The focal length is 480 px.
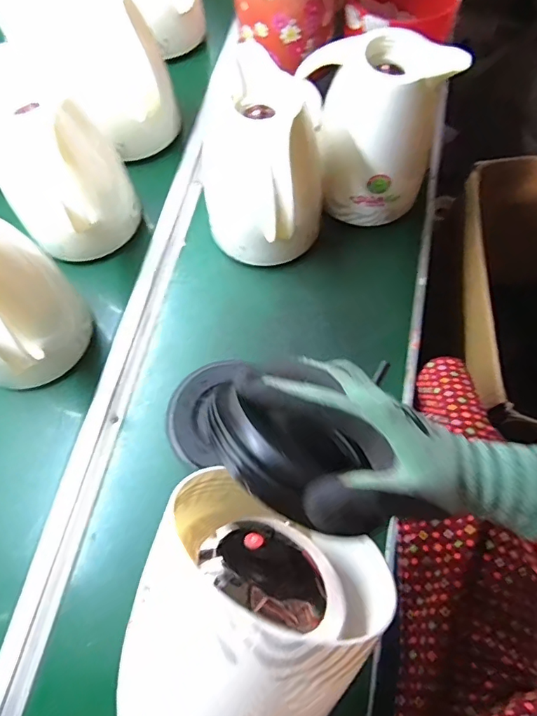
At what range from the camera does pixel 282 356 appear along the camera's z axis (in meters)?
0.626

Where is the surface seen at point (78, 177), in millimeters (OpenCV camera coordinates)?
(-223, -212, 577)

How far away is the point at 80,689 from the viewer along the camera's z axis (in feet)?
1.641

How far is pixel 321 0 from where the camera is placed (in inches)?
29.06

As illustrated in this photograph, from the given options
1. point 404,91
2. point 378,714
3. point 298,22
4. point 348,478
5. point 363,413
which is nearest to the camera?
point 348,478

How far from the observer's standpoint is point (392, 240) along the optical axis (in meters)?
0.701

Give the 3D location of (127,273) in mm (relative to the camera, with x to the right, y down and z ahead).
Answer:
(-208, -125, 725)

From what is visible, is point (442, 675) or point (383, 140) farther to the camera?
point (383, 140)

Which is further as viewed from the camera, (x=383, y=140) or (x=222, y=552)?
(x=383, y=140)

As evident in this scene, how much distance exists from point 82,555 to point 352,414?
392 mm

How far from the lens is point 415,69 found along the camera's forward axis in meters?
0.562

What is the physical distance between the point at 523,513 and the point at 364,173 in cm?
46.2

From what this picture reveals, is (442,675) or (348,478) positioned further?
(442,675)

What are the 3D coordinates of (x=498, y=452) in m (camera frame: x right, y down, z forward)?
(0.155, 0.064, 0.322)

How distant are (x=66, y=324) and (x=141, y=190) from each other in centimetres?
36.5

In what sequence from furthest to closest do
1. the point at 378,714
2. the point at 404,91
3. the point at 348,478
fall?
1. the point at 404,91
2. the point at 378,714
3. the point at 348,478

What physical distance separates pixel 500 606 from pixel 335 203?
51.7cm

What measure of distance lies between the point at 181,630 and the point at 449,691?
0.734 ft

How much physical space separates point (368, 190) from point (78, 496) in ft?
1.715

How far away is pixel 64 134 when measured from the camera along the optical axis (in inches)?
21.72

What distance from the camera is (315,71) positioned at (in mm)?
573

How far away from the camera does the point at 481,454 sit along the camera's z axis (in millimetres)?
314

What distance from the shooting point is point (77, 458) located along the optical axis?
58.5 cm
